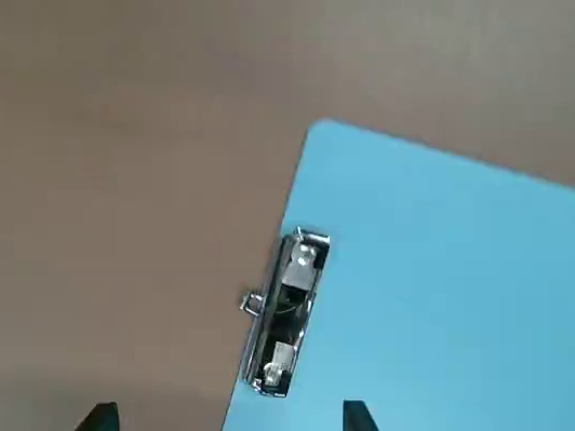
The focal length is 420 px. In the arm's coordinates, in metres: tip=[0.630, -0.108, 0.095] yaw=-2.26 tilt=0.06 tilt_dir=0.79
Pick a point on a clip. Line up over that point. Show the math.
Clip: pixel (283, 312)
Spot straight below the gripper: (252, 338)
Gap right in the image ≈ 0.019 m
Gap up in the image ≈ 0.015 m
Image right, in the arm's axes = (cos(yaw), sin(yaw)) = (cos(-2.26), sin(-2.26)) = (-0.636, -0.772)
Image up, in the arm's axes = (-sin(yaw), cos(yaw)) = (0.772, -0.636)
Move = gap right × image right + gap up × image up = 0.019 × (-0.636, -0.772) + 0.015 × (0.772, -0.636) = (-0.001, -0.024) m
Target = tip + move = (0.630, -0.108) + (-0.001, -0.024) = (0.629, -0.132) m
Distance to move = √((-0.001)² + (-0.024)²) = 0.024 m
Lined up already (within 0.02 m)? 0.024 ≥ 0.02, so no
